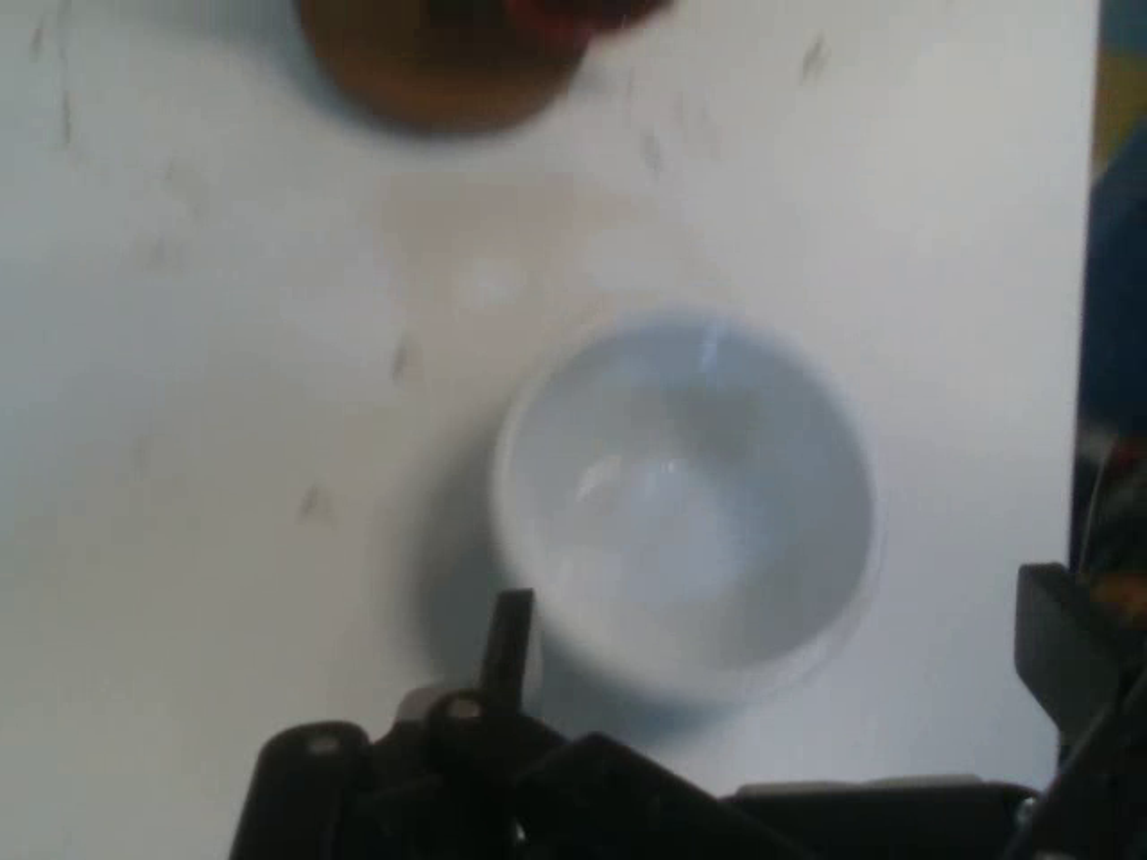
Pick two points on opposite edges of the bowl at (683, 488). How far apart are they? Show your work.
Actual size ≈ 13.8 cm
Opposite edges: (588, 341), (790, 682)
Apparent size = √((790 − 588)² + (682 − 341)²) = 396 px
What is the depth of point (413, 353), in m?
0.468
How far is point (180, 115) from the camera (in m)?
0.499
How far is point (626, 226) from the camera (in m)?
0.525
